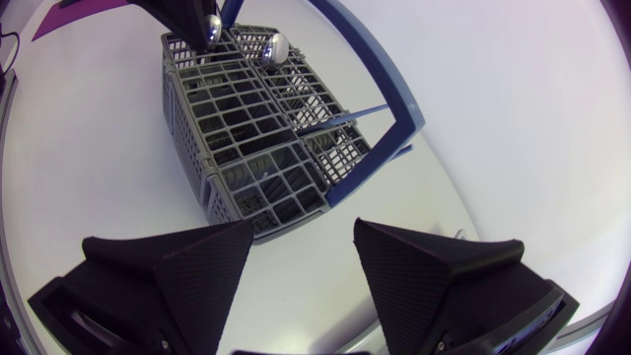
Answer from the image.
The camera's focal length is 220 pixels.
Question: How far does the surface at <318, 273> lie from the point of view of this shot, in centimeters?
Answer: ~25.4 centimeters

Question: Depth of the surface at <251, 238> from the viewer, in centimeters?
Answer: ~10.5 centimeters

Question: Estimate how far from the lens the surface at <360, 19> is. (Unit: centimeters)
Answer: ~56.5 centimeters

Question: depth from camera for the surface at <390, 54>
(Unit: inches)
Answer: ~21.8 inches

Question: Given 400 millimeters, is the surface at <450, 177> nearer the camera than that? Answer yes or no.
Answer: no

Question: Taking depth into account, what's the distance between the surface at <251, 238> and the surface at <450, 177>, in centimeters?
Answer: ~62.8 centimeters

